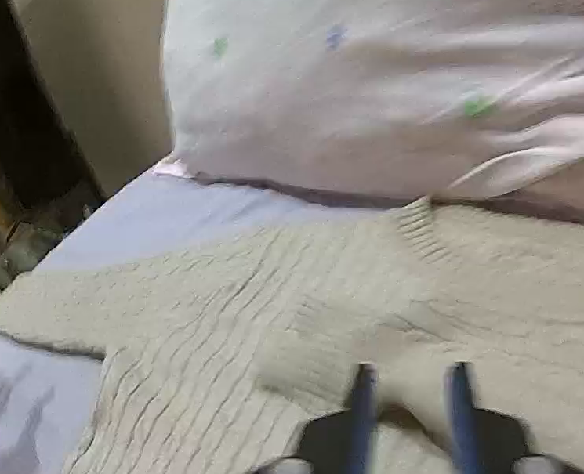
The real-world distance between the cuff @ x=321, y=370 and the dark doorway @ x=8, y=88 is approximately 908 millimeters.
Looking through the camera, the spot at x=174, y=422 is about 267 millimeters away.
In this photo, of the dark doorway @ x=8, y=88 and the spot at x=482, y=467, the one closer to the camera is the spot at x=482, y=467.
The depth of the cuff @ x=321, y=370 is 239 millimeters.
The spot at x=201, y=325 has a depth from the camera of 328 millimeters.
From the viewpoint, the spot at x=120, y=350 is farther than the spot at x=567, y=113 by approximately 76 millimeters.
The straight-line distance between the spot at x=174, y=422 and the spot at x=482, y=467 is 229 millimeters.
The spot at x=284, y=132 is at a depth of 385 millimeters.
